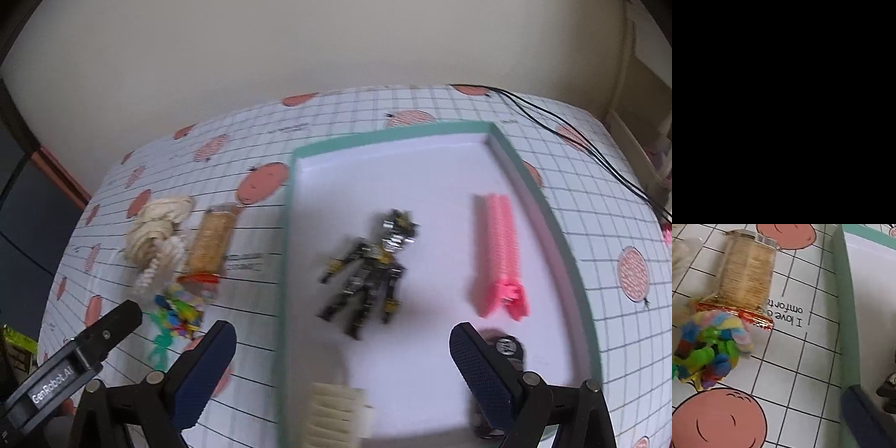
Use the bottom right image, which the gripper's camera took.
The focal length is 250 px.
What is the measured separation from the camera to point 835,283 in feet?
0.843

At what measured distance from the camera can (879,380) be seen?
222 mm

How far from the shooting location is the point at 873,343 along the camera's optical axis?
0.237 m

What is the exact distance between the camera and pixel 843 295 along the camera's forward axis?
234 millimetres

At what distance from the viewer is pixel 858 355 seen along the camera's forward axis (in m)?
0.191

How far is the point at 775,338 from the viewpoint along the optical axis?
0.210m

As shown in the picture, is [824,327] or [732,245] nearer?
[732,245]

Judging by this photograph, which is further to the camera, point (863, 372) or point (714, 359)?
point (863, 372)

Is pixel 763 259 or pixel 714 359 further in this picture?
pixel 763 259

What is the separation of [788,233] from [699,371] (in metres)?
0.189

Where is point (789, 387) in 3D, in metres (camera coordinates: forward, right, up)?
(0.197, 0.005, -0.040)

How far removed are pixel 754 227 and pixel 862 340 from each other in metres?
0.163

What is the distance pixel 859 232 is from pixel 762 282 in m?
0.156

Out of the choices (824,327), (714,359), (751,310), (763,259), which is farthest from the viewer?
(824,327)

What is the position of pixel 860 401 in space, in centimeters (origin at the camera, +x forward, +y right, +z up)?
(9.8, 3.2, -2.6)

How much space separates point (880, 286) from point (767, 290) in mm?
149

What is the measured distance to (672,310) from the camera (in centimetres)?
19.2

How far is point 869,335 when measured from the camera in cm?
23.9

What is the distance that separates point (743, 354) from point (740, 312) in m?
0.036

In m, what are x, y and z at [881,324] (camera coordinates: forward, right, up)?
(0.250, 0.102, 0.011)

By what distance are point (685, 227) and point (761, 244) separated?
9.0cm

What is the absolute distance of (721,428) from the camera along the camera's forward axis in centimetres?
16.9

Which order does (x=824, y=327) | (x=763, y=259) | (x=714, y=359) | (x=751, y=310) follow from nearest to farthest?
(x=714, y=359) → (x=751, y=310) → (x=763, y=259) → (x=824, y=327)
